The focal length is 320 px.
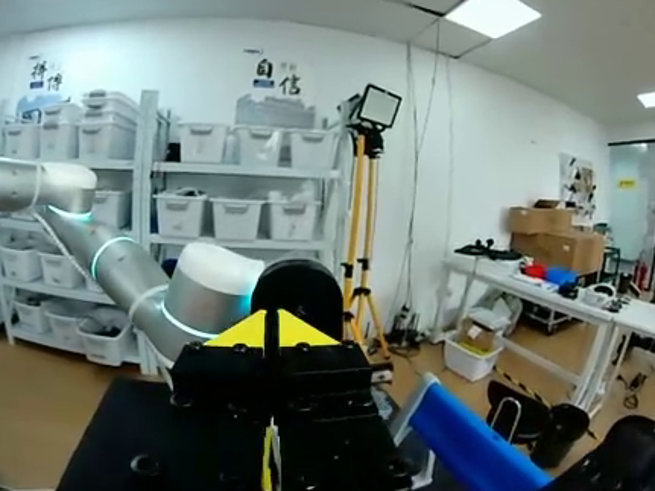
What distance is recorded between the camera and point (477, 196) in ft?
9.527

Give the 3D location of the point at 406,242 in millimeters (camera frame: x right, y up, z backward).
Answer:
(681, 14, -2709)

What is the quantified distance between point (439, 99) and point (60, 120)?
3042 millimetres

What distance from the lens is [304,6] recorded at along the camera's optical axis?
6.191ft

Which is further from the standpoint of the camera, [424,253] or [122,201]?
[424,253]

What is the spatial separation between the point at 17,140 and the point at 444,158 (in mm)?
3381

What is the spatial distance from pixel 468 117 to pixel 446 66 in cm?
54.4

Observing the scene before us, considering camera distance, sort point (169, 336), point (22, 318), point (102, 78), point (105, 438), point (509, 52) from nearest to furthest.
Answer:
point (169, 336) → point (105, 438) → point (22, 318) → point (102, 78) → point (509, 52)

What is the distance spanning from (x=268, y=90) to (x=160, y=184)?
1077 millimetres

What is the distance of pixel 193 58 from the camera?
1.955 meters

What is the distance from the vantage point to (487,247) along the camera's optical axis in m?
2.280

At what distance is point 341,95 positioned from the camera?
2.339 metres

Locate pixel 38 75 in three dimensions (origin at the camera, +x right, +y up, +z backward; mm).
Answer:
(-2346, 1332, -1537)

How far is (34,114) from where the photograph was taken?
1584mm

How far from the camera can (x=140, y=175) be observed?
5.069ft

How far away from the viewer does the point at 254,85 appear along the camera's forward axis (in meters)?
2.130

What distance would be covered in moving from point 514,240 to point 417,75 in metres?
1.998

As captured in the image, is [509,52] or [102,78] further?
[509,52]

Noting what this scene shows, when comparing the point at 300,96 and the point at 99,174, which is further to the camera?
the point at 300,96

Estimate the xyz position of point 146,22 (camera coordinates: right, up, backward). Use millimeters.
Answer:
(-1382, 1743, -1768)

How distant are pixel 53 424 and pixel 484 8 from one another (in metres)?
3.741

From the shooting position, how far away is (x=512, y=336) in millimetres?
2647

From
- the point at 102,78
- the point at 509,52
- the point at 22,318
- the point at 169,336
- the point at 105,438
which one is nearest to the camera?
the point at 169,336
